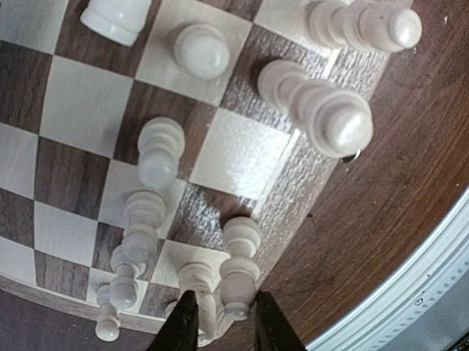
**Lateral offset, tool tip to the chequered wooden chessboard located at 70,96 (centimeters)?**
left 5.4 centimeters

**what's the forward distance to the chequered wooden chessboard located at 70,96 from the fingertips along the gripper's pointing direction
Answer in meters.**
0.024 meters

